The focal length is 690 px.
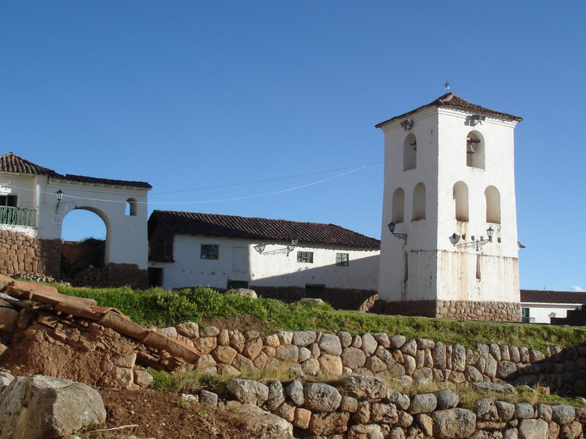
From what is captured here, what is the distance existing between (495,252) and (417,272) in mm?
3217

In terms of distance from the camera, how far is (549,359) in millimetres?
15784

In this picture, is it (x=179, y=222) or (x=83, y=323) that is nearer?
(x=83, y=323)

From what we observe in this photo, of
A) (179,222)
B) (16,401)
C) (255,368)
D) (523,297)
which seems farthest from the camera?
(523,297)

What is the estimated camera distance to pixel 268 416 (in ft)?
21.0

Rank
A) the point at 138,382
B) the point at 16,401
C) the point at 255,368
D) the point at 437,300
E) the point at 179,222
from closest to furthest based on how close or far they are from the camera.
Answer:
the point at 16,401, the point at 138,382, the point at 255,368, the point at 437,300, the point at 179,222

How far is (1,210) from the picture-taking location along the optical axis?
25376 mm

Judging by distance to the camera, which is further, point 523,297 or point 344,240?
point 523,297

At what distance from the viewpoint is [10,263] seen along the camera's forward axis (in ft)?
81.6

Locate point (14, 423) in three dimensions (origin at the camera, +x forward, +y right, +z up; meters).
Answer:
(5.33, -2.13, -1.56)

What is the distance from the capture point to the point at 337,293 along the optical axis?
31.1m

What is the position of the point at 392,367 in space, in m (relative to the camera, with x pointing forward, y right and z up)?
(14.06, 2.04, -3.06)

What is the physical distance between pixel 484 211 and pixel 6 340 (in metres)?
21.1

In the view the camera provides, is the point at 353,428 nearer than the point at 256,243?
Yes

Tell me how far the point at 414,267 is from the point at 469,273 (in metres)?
2.01

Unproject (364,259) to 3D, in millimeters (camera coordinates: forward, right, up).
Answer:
(32509, 3398, -1914)

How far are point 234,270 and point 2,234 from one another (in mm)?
9235

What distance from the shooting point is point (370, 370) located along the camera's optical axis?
1379 cm

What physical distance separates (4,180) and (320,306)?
641 inches

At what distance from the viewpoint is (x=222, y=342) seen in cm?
1237

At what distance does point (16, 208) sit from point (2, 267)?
92.6 inches

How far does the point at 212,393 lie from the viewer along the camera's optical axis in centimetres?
758

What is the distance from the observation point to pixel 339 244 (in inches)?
1246
